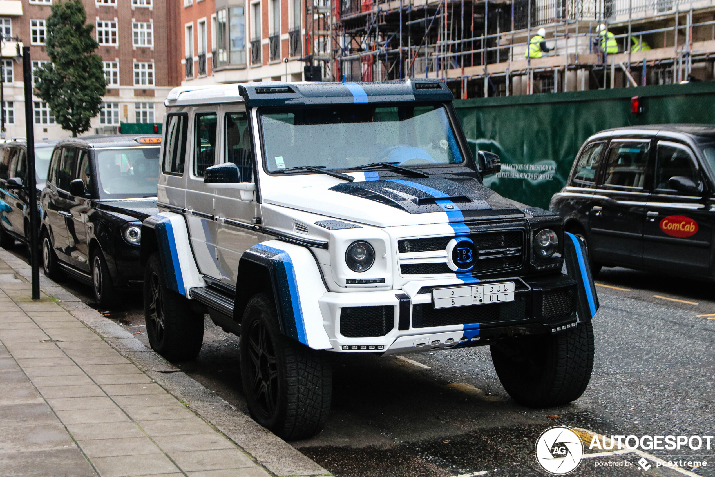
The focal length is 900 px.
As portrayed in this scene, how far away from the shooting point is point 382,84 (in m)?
6.47

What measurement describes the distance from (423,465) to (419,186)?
170cm

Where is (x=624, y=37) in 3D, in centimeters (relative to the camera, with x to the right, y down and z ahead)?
(695, -522, 2347)

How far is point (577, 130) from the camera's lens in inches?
656

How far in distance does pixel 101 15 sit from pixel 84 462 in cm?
7685

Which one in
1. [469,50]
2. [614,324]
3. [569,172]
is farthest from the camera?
[469,50]

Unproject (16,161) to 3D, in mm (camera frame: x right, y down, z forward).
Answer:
(-5923, -1331, 15672)

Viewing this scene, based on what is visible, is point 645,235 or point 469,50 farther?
point 469,50

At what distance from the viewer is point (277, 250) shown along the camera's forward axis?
526 cm

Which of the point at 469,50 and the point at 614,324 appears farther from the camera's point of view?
the point at 469,50

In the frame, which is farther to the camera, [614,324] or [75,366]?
[614,324]

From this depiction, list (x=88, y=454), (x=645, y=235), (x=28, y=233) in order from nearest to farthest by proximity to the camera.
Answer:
(x=88, y=454) < (x=645, y=235) < (x=28, y=233)

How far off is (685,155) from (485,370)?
4953 millimetres

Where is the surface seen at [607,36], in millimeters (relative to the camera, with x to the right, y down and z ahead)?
(6167, -4964, 22203)

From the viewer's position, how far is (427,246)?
4996mm

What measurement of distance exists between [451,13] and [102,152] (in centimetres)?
1992

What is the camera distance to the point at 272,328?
5148 mm

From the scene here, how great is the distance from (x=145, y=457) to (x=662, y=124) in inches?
417

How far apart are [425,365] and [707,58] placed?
628 inches

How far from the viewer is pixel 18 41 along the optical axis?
42.8 meters

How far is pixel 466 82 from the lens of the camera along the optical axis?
27.2 meters

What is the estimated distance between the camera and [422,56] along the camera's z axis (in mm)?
31016

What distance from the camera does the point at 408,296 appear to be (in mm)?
4895
